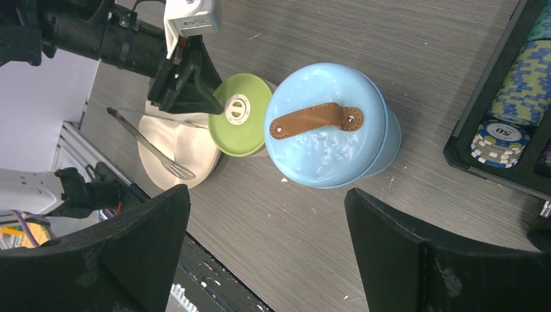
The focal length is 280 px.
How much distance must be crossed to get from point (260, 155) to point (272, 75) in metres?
0.129

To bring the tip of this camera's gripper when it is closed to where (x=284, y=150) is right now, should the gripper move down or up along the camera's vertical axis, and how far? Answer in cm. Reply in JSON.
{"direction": "up", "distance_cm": 2.6}

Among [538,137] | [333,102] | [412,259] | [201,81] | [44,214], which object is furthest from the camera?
[44,214]

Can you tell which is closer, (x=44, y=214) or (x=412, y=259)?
(x=412, y=259)

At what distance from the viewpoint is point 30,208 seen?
47.2cm

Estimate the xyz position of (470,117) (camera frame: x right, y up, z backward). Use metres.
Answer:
(0.194, 0.041, -0.272)

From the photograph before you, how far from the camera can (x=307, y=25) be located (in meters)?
0.417

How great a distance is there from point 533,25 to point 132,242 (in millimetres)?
351

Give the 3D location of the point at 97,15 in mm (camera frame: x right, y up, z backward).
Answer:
(-168, 138, -268)

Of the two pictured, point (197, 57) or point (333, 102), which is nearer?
point (333, 102)

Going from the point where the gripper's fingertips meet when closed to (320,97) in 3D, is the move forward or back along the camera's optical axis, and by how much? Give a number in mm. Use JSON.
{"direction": "forward", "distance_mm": 80}

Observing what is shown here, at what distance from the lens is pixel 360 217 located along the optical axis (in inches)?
4.91

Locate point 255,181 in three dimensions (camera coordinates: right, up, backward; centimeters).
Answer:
(-2.7, -3.5, -46.1)

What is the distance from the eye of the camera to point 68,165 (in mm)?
763

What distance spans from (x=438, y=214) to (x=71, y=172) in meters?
0.633

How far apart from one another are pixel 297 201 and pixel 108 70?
0.571 metres

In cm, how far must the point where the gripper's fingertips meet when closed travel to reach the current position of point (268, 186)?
30.2

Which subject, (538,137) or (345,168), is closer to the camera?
(345,168)

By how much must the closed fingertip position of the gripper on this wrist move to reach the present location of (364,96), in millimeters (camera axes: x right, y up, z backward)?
(74, 66, -65)

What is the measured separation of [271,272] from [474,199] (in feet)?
0.975

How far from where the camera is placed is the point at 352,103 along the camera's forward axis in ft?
0.712

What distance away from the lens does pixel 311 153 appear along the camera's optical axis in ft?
0.776

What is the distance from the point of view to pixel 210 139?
470 millimetres

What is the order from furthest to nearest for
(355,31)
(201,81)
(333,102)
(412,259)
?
(355,31) > (201,81) > (333,102) > (412,259)

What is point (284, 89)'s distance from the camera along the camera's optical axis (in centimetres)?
25.1

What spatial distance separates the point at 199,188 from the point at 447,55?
0.432 m

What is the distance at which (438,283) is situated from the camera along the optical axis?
6.7cm
